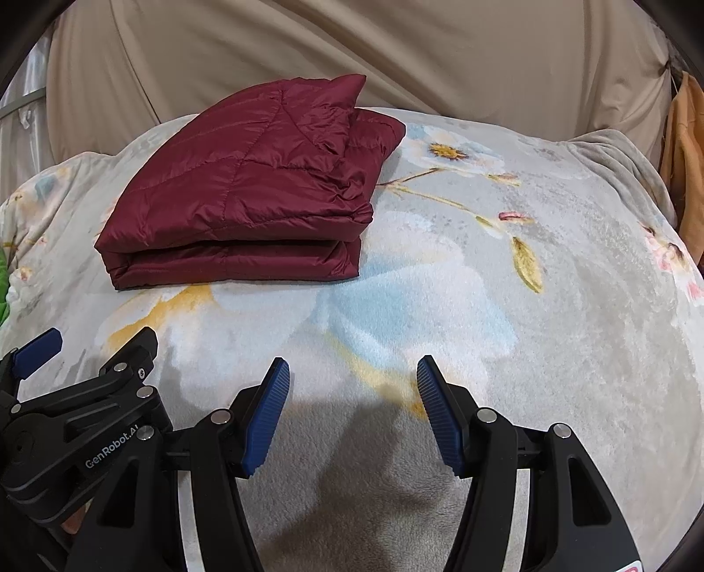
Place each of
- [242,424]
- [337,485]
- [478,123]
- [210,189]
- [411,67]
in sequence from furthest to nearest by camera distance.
[478,123] → [411,67] → [210,189] → [337,485] → [242,424]

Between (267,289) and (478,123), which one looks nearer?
(267,289)

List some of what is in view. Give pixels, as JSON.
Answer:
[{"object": "orange fabric", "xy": [687, 176]}]

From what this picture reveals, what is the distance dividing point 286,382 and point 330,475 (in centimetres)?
4.7

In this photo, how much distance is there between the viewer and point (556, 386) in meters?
0.115

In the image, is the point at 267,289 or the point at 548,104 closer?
the point at 267,289

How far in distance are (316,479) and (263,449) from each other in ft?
0.120

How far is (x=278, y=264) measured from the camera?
0.542 feet

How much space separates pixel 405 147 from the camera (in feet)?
1.065

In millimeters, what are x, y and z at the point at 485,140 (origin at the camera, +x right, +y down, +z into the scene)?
(227, -262, 369)

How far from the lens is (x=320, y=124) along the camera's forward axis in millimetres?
189

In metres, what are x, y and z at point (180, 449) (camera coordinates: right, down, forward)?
(-0.053, 0.047, 0.060)

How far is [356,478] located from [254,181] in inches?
6.69

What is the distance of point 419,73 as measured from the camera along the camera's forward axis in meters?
0.371

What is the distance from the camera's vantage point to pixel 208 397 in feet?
0.398

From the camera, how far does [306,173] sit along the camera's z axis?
0.159 m

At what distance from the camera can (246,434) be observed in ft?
0.226

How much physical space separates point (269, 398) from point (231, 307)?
9.4cm
